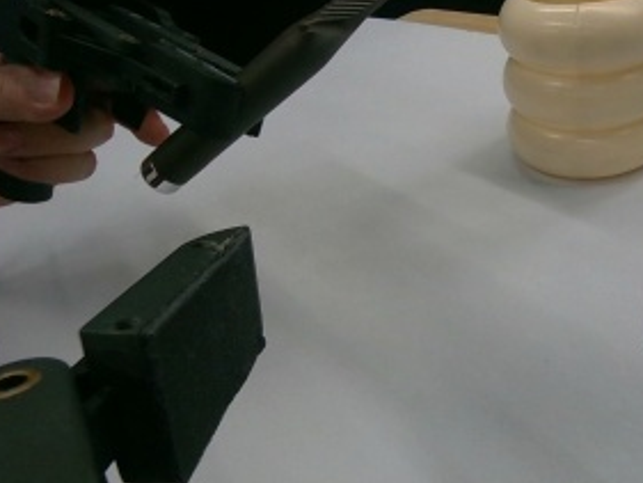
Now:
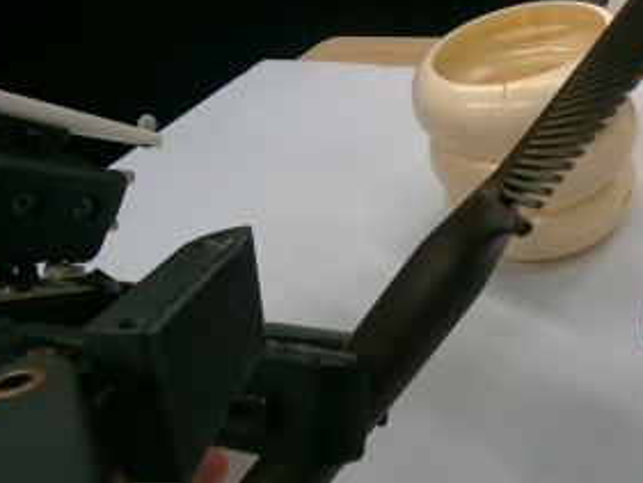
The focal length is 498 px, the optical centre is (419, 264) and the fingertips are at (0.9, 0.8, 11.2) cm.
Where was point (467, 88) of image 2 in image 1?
[546, 8]
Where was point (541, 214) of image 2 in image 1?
[586, 133]
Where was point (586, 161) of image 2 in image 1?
[633, 88]
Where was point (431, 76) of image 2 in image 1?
out of view
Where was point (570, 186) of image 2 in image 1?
[615, 108]
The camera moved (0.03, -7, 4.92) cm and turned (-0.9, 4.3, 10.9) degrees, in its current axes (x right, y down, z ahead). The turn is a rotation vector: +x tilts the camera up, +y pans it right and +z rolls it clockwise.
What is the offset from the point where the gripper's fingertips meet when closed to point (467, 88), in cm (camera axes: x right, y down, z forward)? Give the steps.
Same point in image 1: (546, 8)
Lens distortion: small
With the camera's turn undone = (546, 8) rotated by (0.9, -4.3, -10.9) degrees = (457, -15)
Parallax in y = -15 - 88 = -103 px
Pixels from centre = -15 - 264 = -279 px
Depth = (focal length × move down - pixels from centre × move ahead) / parallax = (498 × (-7) - (-279) × 4.92) / (-103) = (-3486 - (-1372.68)) / (-103) = -2113.32 / (-103) = 20.5 cm
Right of the camera = (x - centre x) × depth / focal length = (467 - 419) × 20.5 / 498 = 2.0 cm
Down from the camera = (y - centre y) × depth / focal length = (88 - 264) × 20.5 / 498 = -7.2 cm
From the fingertips = (right, down, depth) - fingertips = (2.0, -7.2, 20.5) - (0.9, 0.8, 11.2) = (1.1, -8.0, 9.3) cm
Between the fingers? no
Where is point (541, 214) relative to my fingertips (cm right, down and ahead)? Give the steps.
Same point in image 1: (586, 133)
Lens distortion: small
With the camera's turn undone = (586, 133) rotated by (0.9, -4.3, -10.9) degrees = (518, 102)
Parallax in y = 102 - 214 = -112 px
Pixels from centre = 102 - 264 = -162 px
Depth = (focal length × move down - pixels from centre × move ahead) / parallax = (498 × (-7) - (-162) × 4.92) / (-112) = (-3486 - (-797.04)) / (-112) = -2688.96 / (-112) = 24.0 cm
Right of the camera = (x - centre x) × depth / focal length = (541 - 419) × 24.0 / 498 = 5.9 cm
Down from the camera = (y - centre y) × depth / focal length = (214 - 264) × 24.0 / 498 = -2.4 cm
From the fingertips = (right, down, depth) - fingertips = (5.9, -2.4, 24.0) - (0.9, 0.8, 11.2) = (5.0, -3.2, 12.8) cm
Between the fingers? no
